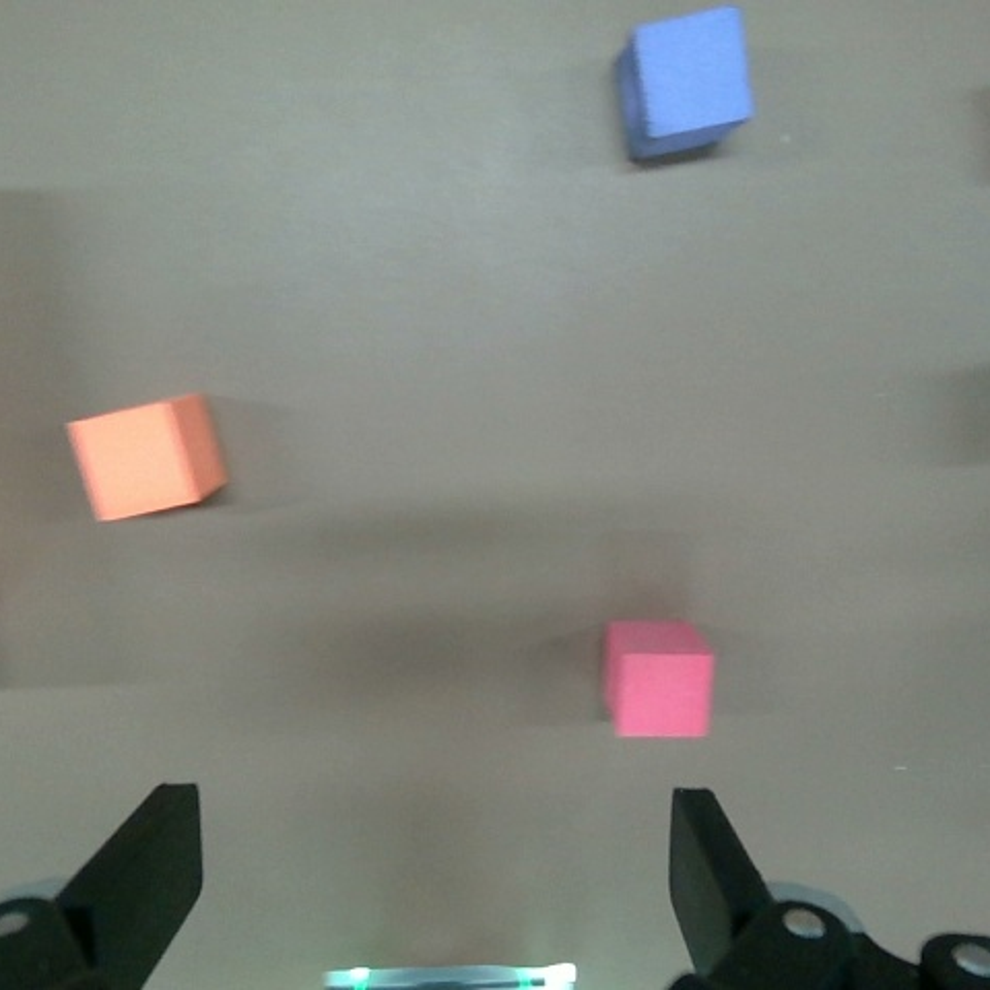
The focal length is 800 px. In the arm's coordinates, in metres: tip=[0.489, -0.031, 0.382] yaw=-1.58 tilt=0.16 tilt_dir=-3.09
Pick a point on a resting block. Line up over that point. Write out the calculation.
Resting block: pixel (658, 661)
Spot straight below the gripper: (466, 453)
Error right in the image ≈ 0.120 m
Error up in the image ≈ -0.126 m
Image right, in the arm's axes = (cos(yaw), sin(yaw)) = (cos(-1.58), sin(-1.58)) = (-0.009, -1.000)
Image up, in the arm's axes = (-sin(yaw), cos(yaw)) = (1.000, -0.009)
Move = error right × image right + error up × image up = 0.120 × (-0.009, -1.000) + (-0.126) × (1.000, -0.009) = (-0.127, -0.119) m
Target = tip + move = (0.489, -0.031) + (-0.127, -0.119) = (0.362, -0.150) m
Distance to move = √((-0.127)² + (-0.119)²) = 0.174 m
Lined up before the move (within 0.02 m)? 0.174 ≥ 0.02, so no
